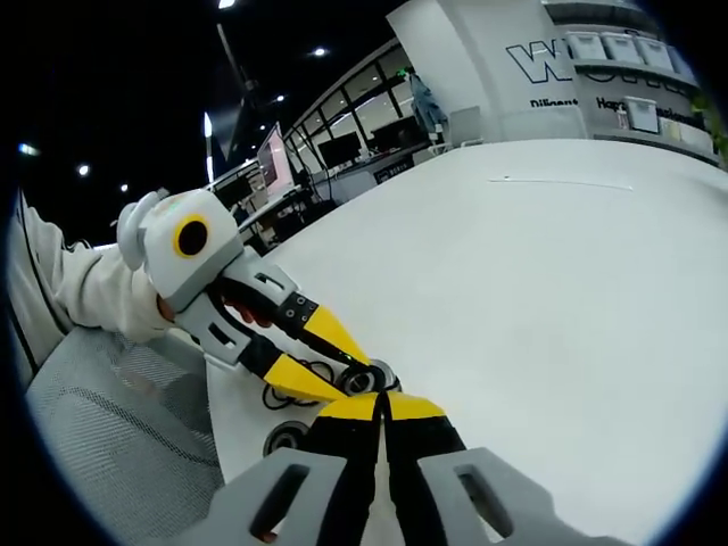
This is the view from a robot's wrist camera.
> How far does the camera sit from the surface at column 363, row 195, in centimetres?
About 72.9 cm.
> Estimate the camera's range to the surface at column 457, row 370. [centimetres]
I'd estimate 13.6 cm.
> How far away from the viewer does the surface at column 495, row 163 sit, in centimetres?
It's about 51.5 cm away.
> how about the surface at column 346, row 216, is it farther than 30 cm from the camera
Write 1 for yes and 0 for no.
1
